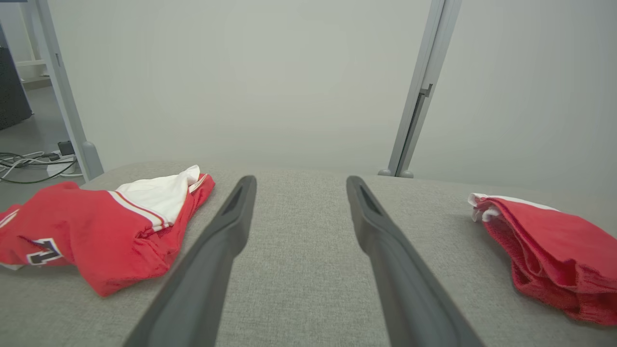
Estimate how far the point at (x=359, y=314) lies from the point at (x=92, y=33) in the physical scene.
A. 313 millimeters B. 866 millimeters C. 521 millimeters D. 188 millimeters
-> B. 866 millimeters
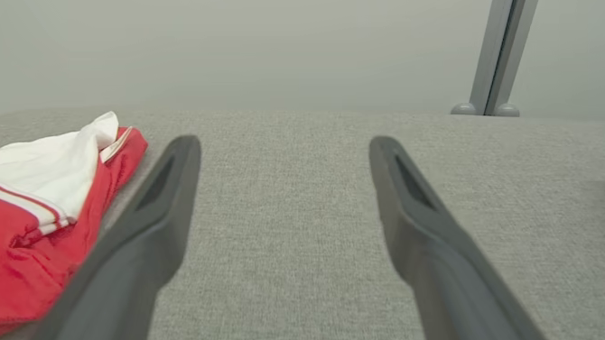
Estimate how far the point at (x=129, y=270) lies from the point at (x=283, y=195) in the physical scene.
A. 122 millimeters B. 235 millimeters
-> B. 235 millimeters
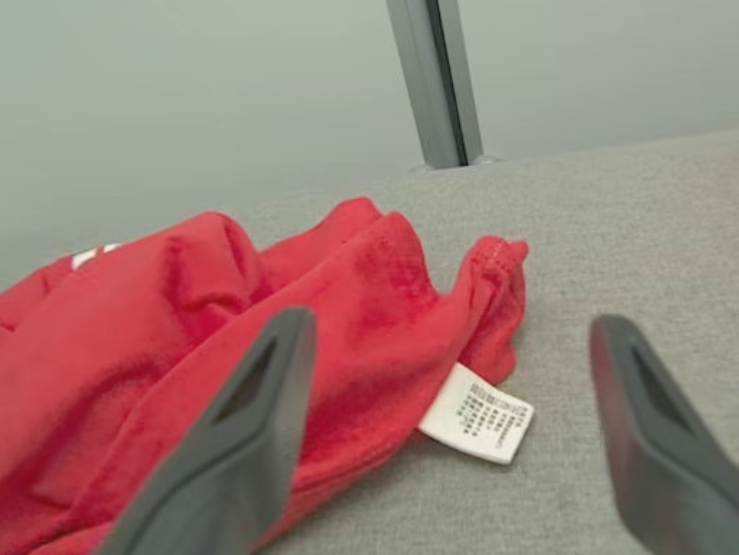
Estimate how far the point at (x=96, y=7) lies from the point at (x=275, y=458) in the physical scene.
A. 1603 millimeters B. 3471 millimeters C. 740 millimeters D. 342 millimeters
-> C. 740 millimeters
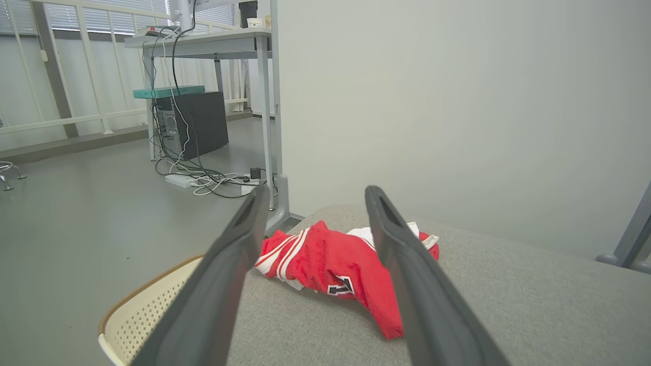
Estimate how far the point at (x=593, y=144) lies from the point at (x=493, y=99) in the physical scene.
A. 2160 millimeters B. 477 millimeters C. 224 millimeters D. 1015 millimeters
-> C. 224 millimeters
